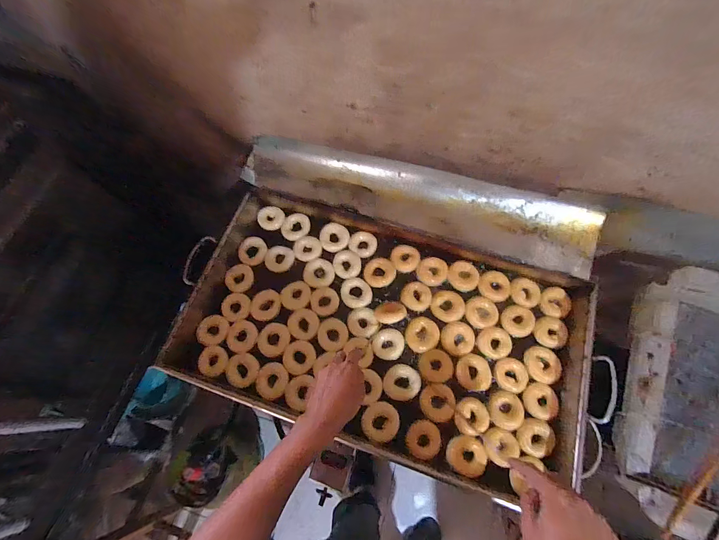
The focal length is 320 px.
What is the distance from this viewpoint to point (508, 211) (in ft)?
2.467

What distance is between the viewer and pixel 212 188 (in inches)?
42.49

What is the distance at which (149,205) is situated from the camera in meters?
0.926

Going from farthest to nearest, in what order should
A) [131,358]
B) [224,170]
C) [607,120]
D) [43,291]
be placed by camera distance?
[224,170] > [131,358] > [43,291] > [607,120]

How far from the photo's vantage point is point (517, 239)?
755 millimetres

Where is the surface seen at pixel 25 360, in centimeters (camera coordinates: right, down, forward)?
(-66.5, 17.9, 64.5)

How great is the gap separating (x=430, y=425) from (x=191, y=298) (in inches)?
23.59

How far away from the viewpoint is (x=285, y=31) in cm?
53.4

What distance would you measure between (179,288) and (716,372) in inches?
56.08

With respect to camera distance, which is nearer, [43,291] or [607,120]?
[607,120]

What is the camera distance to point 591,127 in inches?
21.53

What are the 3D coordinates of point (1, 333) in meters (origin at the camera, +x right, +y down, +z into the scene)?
(-0.643, 0.114, 0.582)

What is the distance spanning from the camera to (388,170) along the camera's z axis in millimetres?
778

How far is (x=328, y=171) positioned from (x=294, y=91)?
20.4cm

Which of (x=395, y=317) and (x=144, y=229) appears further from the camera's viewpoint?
(x=144, y=229)

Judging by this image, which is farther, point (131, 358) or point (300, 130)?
point (131, 358)

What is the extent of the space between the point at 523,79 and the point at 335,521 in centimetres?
133.8

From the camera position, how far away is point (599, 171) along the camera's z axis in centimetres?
61.9

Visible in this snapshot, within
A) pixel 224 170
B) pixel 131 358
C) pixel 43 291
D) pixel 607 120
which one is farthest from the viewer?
pixel 224 170

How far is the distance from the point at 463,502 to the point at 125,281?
1436 mm

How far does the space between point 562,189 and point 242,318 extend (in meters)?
0.765

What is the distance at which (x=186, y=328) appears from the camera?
0.738 meters

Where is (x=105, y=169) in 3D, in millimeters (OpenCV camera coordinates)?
(-606, -239, 773)
